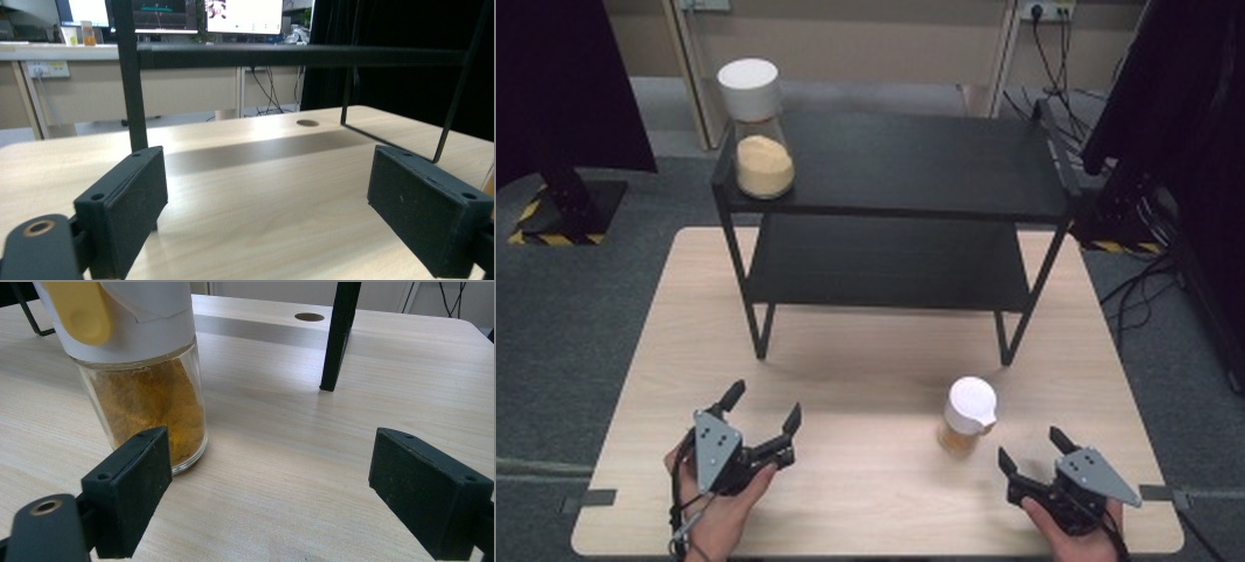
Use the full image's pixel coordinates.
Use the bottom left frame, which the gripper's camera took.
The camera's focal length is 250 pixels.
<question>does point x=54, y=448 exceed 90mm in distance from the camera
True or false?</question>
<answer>True.</answer>
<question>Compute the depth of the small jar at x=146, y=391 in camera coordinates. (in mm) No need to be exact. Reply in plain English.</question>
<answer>The small jar at x=146, y=391 sits 109mm from the camera.</answer>
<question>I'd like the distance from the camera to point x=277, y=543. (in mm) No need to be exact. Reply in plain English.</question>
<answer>Point x=277, y=543 lies at roughly 121mm from the camera.</answer>
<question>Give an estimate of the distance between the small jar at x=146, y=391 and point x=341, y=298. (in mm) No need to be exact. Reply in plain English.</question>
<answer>The segment joining the small jar at x=146, y=391 and point x=341, y=298 has a length of 148mm.</answer>
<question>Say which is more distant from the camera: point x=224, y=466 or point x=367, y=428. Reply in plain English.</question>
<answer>Ranking point x=224, y=466 and point x=367, y=428 by depth, the farther comes out as point x=367, y=428.</answer>
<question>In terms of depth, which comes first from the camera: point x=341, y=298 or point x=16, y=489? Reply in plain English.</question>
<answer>Of point x=341, y=298 and point x=16, y=489, the lower depth value goes to point x=16, y=489.</answer>
